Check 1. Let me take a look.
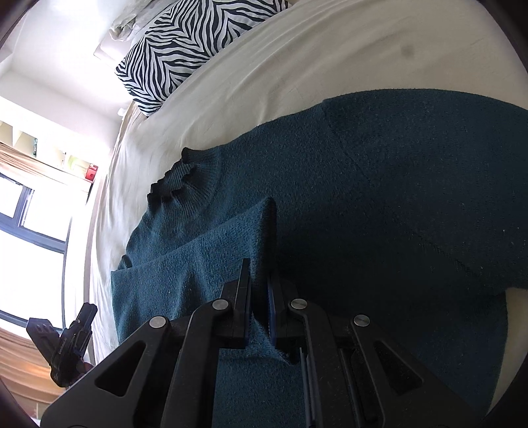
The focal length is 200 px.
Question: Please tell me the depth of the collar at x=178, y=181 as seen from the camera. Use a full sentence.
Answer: Measured from the camera, the collar at x=178, y=181 is 0.241m away.

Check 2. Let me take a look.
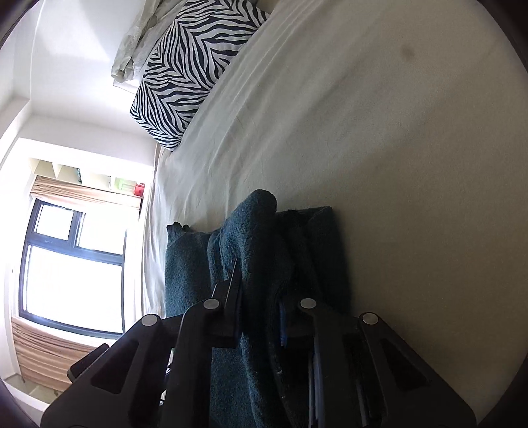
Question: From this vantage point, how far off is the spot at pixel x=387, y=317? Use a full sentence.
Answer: From the lens, the spot at pixel x=387, y=317 is about 0.071m away.

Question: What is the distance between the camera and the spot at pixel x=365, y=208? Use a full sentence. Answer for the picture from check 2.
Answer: The depth of the spot at pixel x=365, y=208 is 0.093m.

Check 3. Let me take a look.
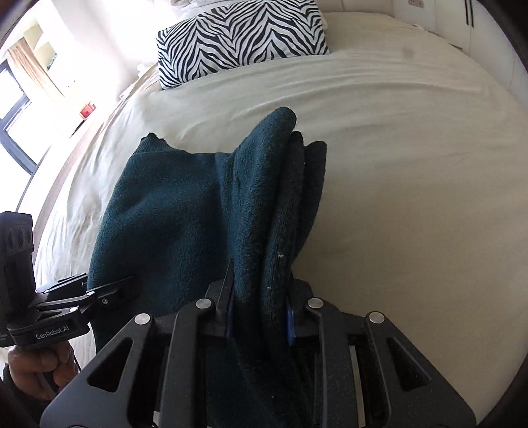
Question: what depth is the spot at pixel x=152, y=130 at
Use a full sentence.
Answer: The distance from the camera to the spot at pixel x=152, y=130 comes out to 0.386m.

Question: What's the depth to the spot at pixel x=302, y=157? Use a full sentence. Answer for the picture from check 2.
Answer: The camera sees the spot at pixel x=302, y=157 at a depth of 0.139m.

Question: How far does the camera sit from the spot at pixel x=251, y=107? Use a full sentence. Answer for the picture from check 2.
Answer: The photo places the spot at pixel x=251, y=107 at a depth of 0.215m.

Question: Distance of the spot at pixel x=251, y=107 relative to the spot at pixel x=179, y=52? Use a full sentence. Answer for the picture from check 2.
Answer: The distance from the spot at pixel x=179, y=52 to the spot at pixel x=251, y=107 is 0.402m.

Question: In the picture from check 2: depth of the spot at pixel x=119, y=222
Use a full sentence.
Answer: The spot at pixel x=119, y=222 has a depth from the camera of 2.298m.

